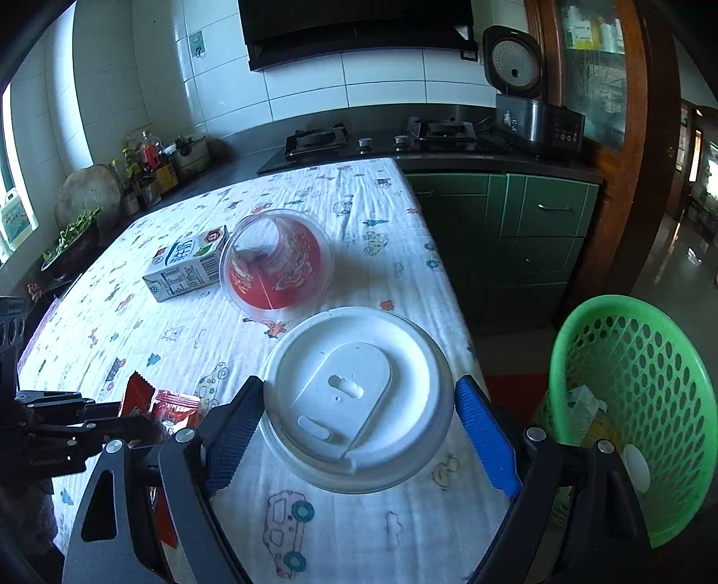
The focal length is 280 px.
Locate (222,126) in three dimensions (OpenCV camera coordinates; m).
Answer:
(-0.599, -0.799, 0.928)

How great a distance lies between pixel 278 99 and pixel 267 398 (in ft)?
4.00

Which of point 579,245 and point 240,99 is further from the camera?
point 240,99

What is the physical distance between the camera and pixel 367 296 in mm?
232

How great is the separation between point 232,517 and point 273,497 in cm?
3.1

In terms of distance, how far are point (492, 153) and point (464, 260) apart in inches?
13.90

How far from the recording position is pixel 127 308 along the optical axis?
0.903 feet

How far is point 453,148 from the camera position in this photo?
2.237 ft

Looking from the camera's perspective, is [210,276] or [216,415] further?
[210,276]

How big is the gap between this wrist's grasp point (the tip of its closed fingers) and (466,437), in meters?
0.07

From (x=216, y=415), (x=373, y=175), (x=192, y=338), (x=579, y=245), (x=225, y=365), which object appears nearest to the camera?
(x=216, y=415)

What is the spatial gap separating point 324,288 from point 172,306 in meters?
0.18

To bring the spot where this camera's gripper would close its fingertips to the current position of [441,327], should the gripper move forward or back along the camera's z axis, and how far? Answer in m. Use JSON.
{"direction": "forward", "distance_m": 0.069}

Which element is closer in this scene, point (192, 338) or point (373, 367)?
point (373, 367)

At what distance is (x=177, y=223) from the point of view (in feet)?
1.54

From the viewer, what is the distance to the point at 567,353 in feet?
0.58

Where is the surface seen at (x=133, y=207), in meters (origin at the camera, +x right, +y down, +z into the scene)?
(-0.850, -0.373, 0.743)

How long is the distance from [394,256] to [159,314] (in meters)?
0.27

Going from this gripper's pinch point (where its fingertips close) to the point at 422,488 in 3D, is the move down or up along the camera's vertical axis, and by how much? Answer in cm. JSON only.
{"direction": "down", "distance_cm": 6.0}

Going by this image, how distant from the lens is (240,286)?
20.0cm

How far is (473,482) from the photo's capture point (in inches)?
4.58

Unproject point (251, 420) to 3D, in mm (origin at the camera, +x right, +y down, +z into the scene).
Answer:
(-40, 43, 93)

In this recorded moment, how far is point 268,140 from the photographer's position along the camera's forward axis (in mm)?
991

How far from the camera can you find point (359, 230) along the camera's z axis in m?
0.32

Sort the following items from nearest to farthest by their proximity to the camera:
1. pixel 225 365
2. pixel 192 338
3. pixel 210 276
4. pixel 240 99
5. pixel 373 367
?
pixel 373 367
pixel 225 365
pixel 192 338
pixel 210 276
pixel 240 99

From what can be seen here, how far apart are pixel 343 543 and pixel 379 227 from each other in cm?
30.6

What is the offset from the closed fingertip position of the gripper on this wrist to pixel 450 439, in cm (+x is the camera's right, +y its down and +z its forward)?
(5.1, 3.9, 0.8)
